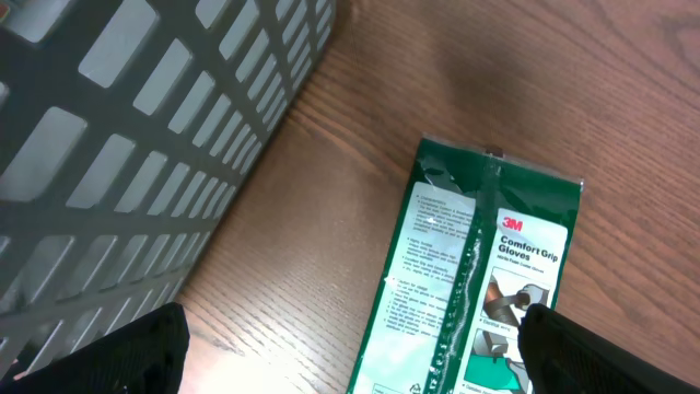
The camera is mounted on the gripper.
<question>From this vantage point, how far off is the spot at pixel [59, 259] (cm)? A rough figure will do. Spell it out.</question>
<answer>twelve centimetres</answer>
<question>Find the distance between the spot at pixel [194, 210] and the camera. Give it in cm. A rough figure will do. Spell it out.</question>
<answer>twenty-one centimetres</answer>
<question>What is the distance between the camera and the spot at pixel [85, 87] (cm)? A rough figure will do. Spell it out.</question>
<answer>ten centimetres</answer>
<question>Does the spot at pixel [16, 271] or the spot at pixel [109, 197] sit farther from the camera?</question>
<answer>the spot at pixel [109, 197]</answer>
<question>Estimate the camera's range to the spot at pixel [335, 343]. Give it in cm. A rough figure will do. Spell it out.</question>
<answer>twenty-eight centimetres</answer>
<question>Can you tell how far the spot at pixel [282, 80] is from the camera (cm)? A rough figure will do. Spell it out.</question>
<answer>twenty-three centimetres</answer>
